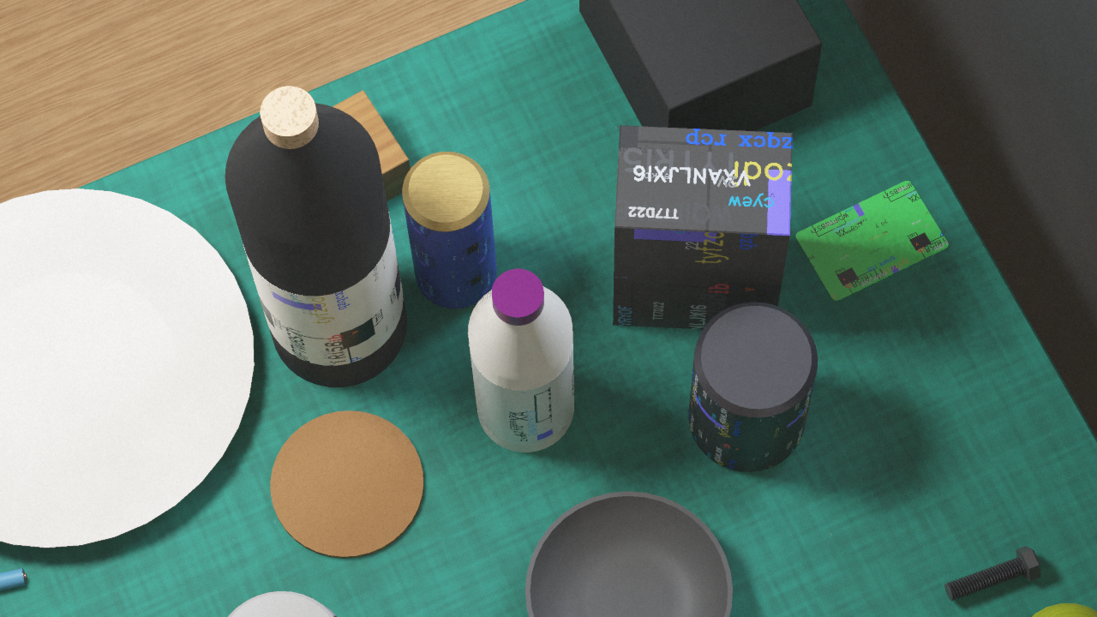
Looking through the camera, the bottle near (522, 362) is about 1.6 m away.
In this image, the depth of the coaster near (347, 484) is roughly 1.7 m.
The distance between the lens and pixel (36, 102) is 2.8 m.
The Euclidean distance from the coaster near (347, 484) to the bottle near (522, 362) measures 0.2 m.
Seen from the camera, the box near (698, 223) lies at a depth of 1.6 m.
